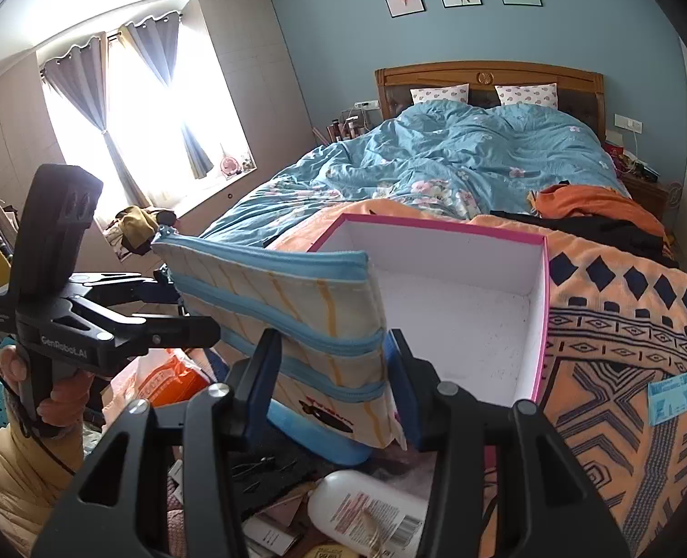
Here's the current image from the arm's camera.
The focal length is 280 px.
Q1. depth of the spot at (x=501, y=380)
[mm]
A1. 267 mm.

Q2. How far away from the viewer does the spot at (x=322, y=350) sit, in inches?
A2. 4.2 in.

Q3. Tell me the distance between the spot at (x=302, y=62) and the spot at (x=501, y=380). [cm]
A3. 297.5 cm.

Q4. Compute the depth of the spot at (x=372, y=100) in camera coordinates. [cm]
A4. 208.1 cm.

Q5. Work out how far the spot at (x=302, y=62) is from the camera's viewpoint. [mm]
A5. 2134 mm.

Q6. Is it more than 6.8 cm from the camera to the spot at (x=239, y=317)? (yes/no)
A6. Yes.

